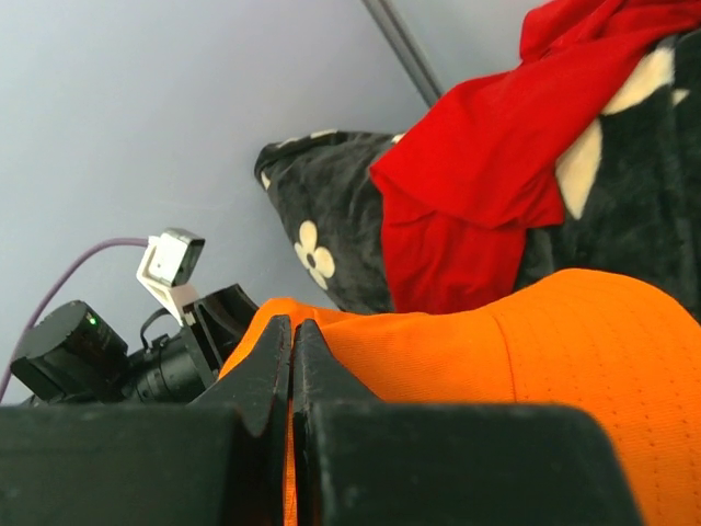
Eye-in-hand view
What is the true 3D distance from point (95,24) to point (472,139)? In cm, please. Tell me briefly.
I get 49.1cm.

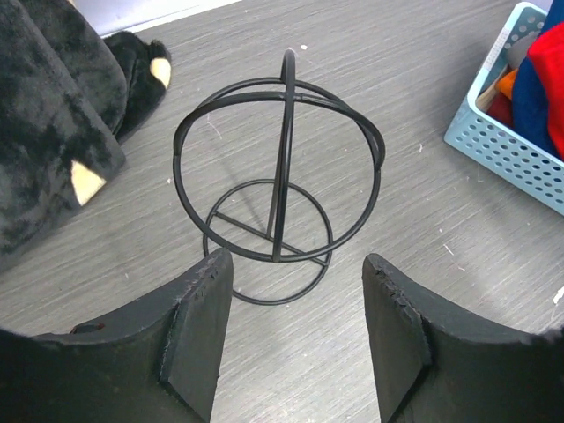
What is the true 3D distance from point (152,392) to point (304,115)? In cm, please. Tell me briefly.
I get 44.7cm.

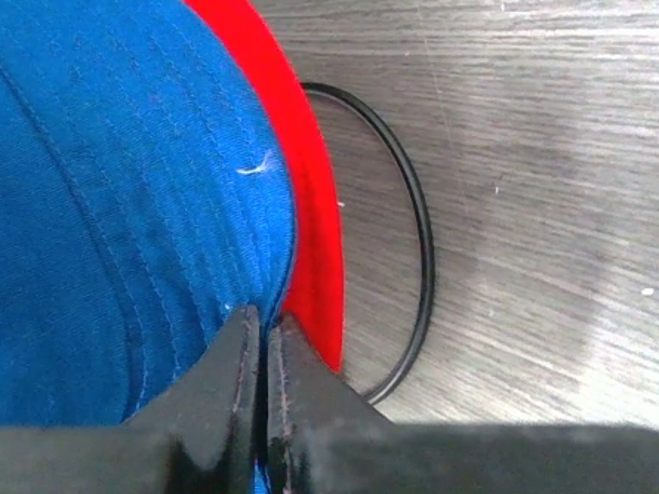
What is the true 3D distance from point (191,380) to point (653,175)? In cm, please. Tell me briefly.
I get 13.7cm.

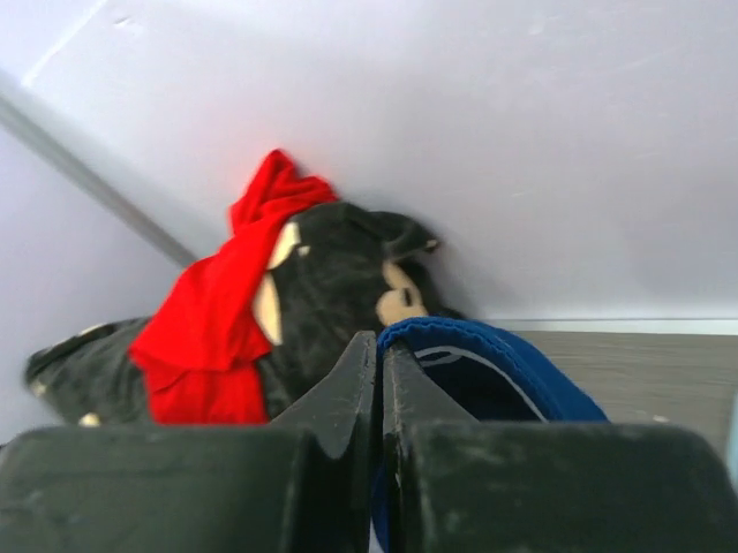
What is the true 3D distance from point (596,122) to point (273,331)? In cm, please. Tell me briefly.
I get 39.4cm.

